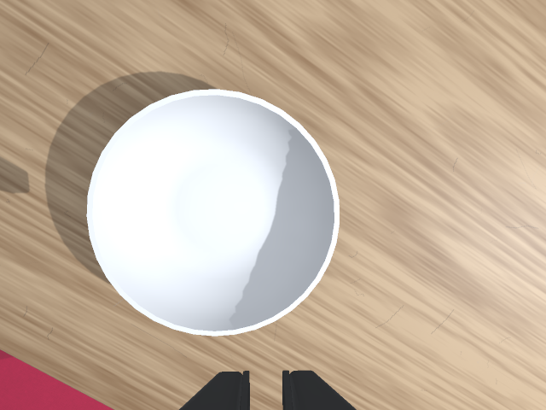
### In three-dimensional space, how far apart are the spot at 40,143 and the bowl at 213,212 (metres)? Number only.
0.113

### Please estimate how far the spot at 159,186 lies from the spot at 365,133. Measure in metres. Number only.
0.134

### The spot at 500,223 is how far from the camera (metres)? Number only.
0.263

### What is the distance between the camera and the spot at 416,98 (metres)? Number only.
0.246

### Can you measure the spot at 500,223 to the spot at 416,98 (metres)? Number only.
0.103

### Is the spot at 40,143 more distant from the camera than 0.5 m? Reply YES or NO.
NO

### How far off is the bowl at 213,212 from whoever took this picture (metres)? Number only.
0.247

